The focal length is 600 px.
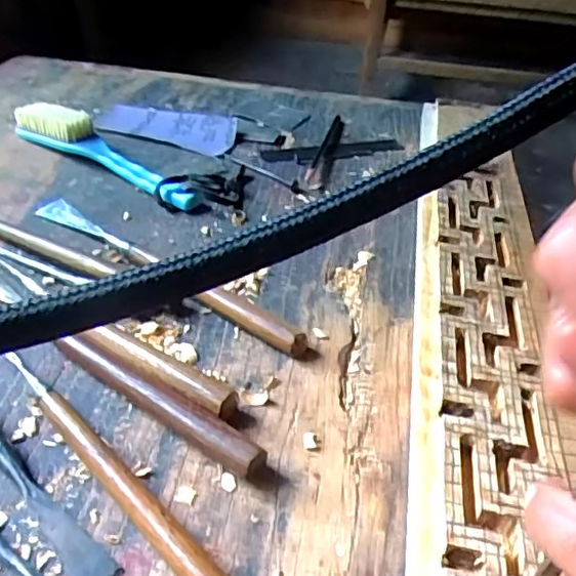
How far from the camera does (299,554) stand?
275 mm

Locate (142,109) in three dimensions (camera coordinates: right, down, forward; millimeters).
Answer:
(-157, -194, 647)

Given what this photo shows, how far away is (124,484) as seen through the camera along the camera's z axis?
0.284 meters

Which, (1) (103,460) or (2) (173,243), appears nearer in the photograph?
(1) (103,460)

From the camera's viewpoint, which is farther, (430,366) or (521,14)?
(521,14)

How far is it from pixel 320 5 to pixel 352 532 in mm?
2707

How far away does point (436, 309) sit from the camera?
379 millimetres

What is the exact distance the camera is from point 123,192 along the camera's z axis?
20.64 inches

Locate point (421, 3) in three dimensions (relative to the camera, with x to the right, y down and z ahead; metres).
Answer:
(0.403, -0.858, 1.801)

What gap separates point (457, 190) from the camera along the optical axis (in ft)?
1.628

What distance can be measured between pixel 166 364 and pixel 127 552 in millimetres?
104

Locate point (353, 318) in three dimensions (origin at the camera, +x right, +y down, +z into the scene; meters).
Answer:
(0.045, 0.021, 0.411)

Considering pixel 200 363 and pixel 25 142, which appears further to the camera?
pixel 25 142

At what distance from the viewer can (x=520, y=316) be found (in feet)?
1.230

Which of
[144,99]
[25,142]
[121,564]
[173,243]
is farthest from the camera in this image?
[144,99]

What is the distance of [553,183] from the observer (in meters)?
1.826

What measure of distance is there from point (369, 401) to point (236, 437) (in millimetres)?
89

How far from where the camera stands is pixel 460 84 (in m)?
2.274

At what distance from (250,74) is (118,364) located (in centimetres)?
224.3

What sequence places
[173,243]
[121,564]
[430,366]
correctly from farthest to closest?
[173,243]
[430,366]
[121,564]

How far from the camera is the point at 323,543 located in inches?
11.04

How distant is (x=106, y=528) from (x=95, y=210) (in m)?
0.288

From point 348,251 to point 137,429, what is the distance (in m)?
0.223
